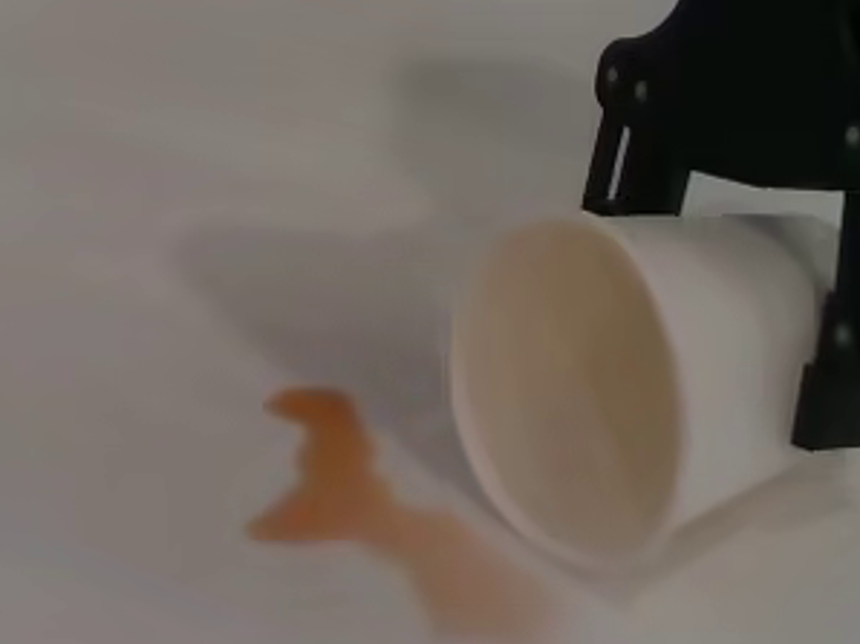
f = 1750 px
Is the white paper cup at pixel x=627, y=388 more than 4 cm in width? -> yes
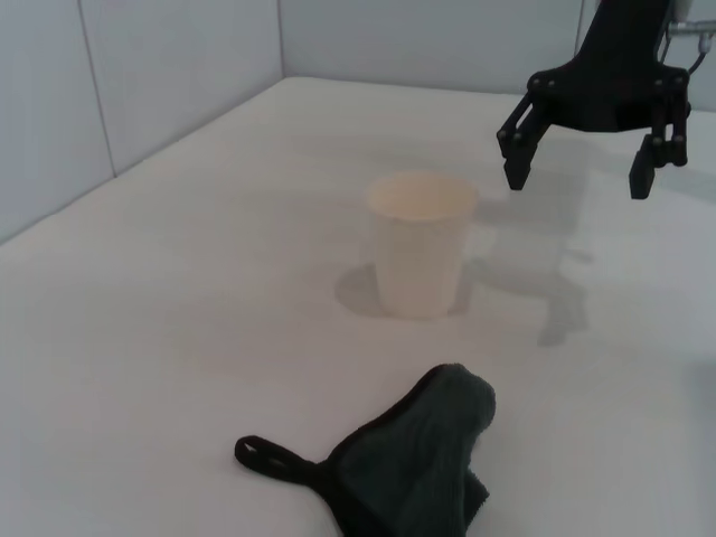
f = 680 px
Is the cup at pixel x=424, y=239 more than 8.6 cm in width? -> no
